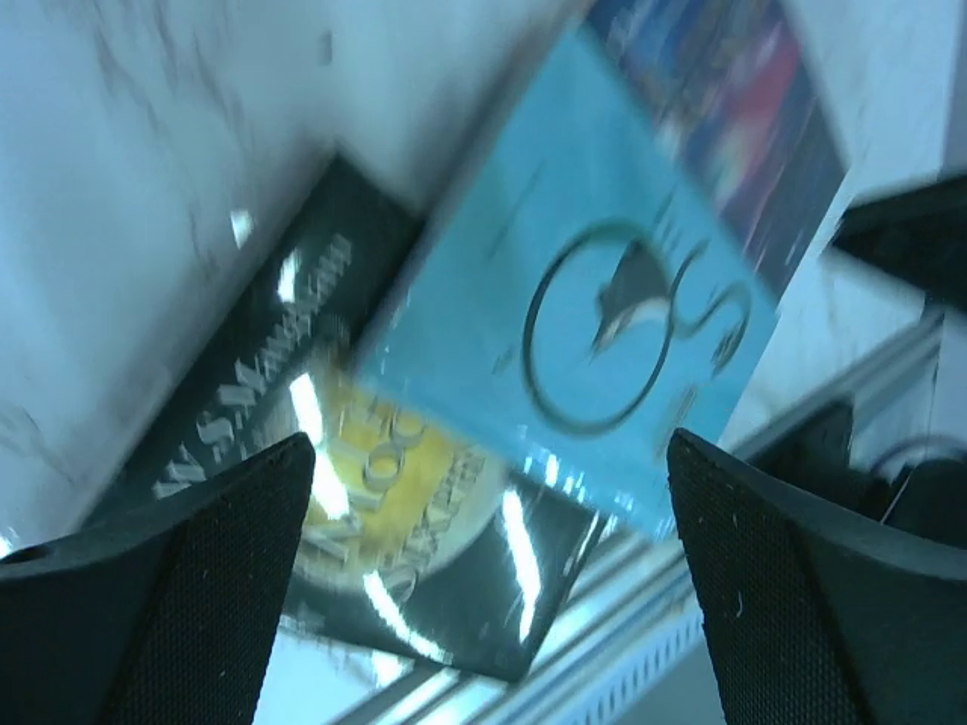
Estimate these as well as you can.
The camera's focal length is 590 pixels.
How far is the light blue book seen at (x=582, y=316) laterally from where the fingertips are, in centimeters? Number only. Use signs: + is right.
3.9
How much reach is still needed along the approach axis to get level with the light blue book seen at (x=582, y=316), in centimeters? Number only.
9.1
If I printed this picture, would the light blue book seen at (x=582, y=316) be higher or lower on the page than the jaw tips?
higher
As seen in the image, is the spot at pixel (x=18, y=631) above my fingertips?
no
